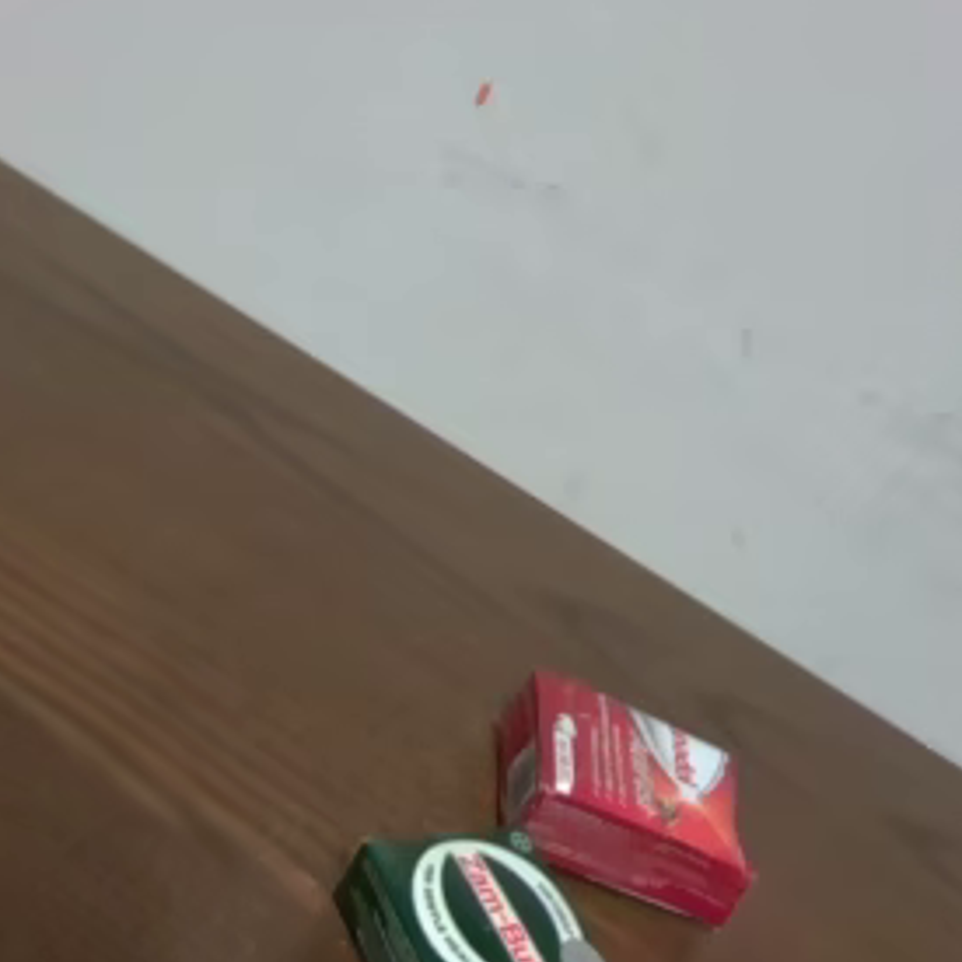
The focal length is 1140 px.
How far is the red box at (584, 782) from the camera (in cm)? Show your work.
Physical span ≈ 9.4 cm
Edges: (498, 741), (742, 857)
Apparent span = sqrt((742 - 498)^2 + (857 - 741)^2) = 270 px
Distance = focal length * physical span / apparent span = 1140 * 9.4 / 270 = 39.7 cm
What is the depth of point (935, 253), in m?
0.537
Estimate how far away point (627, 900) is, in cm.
39.7
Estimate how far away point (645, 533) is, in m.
0.631
